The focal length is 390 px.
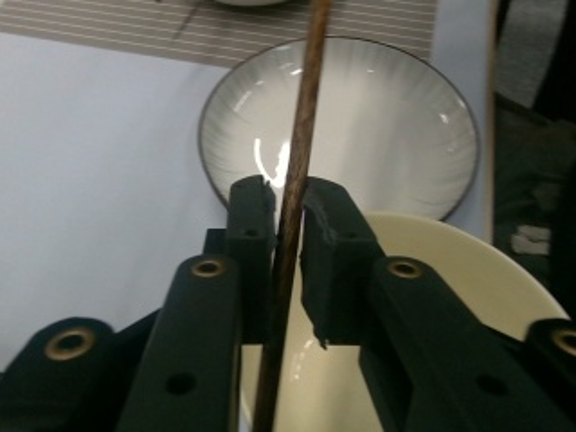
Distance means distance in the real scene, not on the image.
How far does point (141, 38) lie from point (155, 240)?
221mm

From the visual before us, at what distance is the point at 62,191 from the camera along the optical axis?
286 mm

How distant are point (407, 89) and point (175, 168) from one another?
0.185 metres

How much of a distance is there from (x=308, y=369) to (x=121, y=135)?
23.7cm

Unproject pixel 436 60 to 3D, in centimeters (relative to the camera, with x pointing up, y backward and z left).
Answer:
(13.5, -34.6, -12.7)

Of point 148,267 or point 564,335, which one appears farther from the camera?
point 148,267

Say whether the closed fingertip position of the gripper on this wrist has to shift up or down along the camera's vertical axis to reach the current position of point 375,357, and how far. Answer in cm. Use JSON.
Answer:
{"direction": "down", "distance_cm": 2.5}

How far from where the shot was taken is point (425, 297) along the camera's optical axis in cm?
6.9

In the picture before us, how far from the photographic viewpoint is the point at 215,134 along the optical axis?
0.271 meters

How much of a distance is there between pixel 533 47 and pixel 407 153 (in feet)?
4.205

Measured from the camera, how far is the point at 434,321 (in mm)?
63

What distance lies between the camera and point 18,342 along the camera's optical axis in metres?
0.232

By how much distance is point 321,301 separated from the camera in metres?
0.087

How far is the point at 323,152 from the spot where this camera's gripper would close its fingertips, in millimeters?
181

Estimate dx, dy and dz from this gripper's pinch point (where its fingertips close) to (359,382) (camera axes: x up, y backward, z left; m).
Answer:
(-0.077, -0.075, -0.032)

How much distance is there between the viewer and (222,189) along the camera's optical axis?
244 millimetres

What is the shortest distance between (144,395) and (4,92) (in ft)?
1.318

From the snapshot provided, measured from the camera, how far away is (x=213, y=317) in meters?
0.062

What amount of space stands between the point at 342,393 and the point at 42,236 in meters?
0.230

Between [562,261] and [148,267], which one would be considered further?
[562,261]

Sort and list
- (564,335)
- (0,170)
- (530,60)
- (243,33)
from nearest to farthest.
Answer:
1. (564,335)
2. (0,170)
3. (243,33)
4. (530,60)

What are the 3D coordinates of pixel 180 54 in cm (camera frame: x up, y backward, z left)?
(15.0, -35.6, 10.0)

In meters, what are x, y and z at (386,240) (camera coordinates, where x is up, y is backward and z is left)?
(-0.011, -0.186, -0.045)

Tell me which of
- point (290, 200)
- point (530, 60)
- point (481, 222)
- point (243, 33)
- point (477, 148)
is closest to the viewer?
point (290, 200)

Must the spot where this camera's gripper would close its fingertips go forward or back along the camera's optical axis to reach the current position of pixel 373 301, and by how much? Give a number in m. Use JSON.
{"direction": "back", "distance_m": 0.038}

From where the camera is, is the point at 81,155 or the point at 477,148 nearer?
the point at 477,148

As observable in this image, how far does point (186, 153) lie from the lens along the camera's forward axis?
0.302 m
